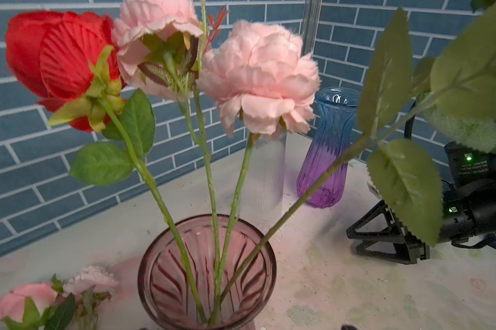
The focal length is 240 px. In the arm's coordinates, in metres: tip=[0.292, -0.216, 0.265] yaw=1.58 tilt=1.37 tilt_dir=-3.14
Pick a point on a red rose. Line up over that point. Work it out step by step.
Red rose: pixel (54, 42)
Where the gripper would land: below the picture
Offset right in the picture ≈ -0.134 m
Offset up in the picture ≈ 0.147 m
Picture right, in the arm's axes = (cos(yaw), sin(yaw)) = (cos(1.58), sin(1.58)) = (-0.009, 1.000)
Picture up, in the arm's axes = (-sin(yaw), cos(yaw)) = (-1.000, -0.009)
Move = offset right × picture right + offset up × picture up = -0.134 × (-0.009, 1.000) + 0.147 × (-1.000, -0.009) = (-0.146, -0.135) m
Target = tip + move = (0.292, -0.216) + (-0.146, -0.135) = (0.146, -0.351) m
Length of the move = √((-0.146)² + (-0.135)²) = 0.199 m
Lined up before the move (within 0.02 m)? 0.199 ≥ 0.02, so no
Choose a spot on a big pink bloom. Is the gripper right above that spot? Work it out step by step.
Big pink bloom: pixel (157, 11)
Where the gripper would land: below the picture
Offset right in the picture ≈ -0.063 m
Offset up in the picture ≈ 0.152 m
Picture right, in the arm's axes = (cos(yaw), sin(yaw)) = (cos(1.58), sin(1.58)) = (-0.009, 1.000)
Picture up, in the arm's axes = (-sin(yaw), cos(yaw)) = (-1.000, -0.009)
Move = offset right × picture right + offset up × picture up = -0.063 × (-0.009, 1.000) + 0.152 × (-1.000, -0.009) = (-0.151, -0.064) m
Target = tip + move = (0.292, -0.216) + (-0.151, -0.064) = (0.141, -0.280) m
Length of the move = √((-0.151)² + (-0.064)²) = 0.164 m
Lined up (within 0.02 m)? 0.164 ≥ 0.02, so no
